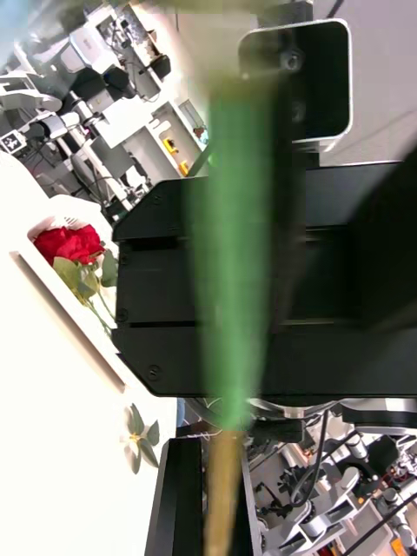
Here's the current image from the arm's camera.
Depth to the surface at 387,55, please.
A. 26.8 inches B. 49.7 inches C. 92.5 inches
C.
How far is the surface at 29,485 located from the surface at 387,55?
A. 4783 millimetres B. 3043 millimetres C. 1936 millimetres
B.
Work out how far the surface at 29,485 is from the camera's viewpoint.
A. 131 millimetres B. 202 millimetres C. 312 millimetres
C.
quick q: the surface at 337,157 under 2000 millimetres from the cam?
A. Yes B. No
B.
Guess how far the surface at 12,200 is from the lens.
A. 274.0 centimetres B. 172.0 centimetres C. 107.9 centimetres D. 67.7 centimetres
D.
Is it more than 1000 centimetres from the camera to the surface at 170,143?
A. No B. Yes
A.
